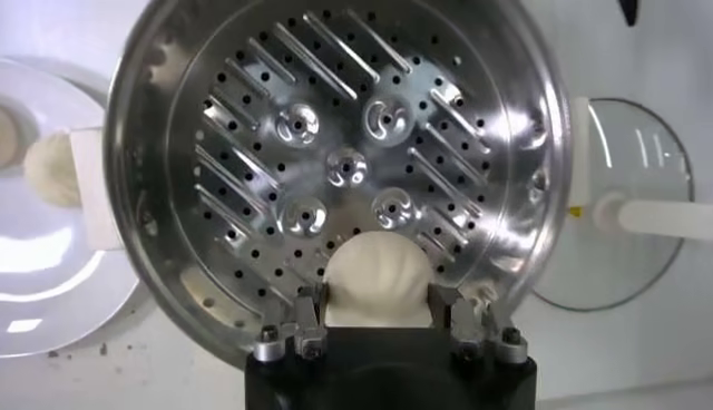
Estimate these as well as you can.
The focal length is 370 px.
Between the spot at <135, 305> and the spot at <476, 270>, the one that comes first in depth is the spot at <476, 270>.
Between the spot at <113, 300> and the perforated tray @ <256, 177>, the one that comes first in depth is the perforated tray @ <256, 177>.
Between the spot at <689, 128> and the spot at <441, 169>, the one that comes first in depth is the spot at <441, 169>.
In camera coordinates, the spot at <507, 223> has a depth of 31 cm.
From the lens, the spot at <173, 173> is about 28 cm away.
As the crow flies, the spot at <689, 128> to the perforated tray @ <256, 177> is 58 cm.
